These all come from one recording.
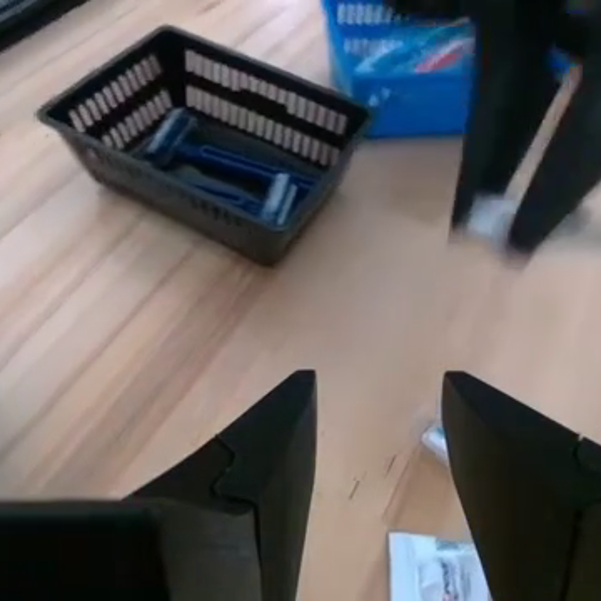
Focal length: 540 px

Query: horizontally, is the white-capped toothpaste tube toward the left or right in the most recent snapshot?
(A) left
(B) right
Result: B
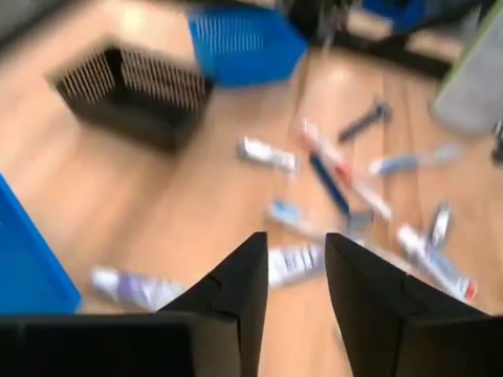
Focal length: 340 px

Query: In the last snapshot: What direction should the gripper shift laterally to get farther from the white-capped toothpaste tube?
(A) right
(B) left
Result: A
